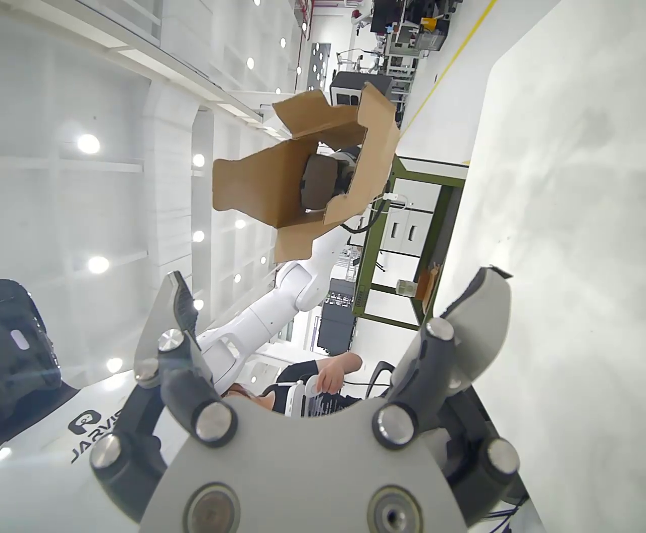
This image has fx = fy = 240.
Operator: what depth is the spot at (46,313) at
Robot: 3.24 meters
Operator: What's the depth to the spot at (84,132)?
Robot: 3.42 meters
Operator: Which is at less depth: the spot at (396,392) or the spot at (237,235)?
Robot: the spot at (396,392)
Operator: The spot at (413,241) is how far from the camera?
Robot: 1.77 meters
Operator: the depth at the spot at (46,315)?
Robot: 3.25 meters
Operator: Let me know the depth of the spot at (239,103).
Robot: 4.92 meters
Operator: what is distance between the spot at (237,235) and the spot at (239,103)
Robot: 2.98 meters
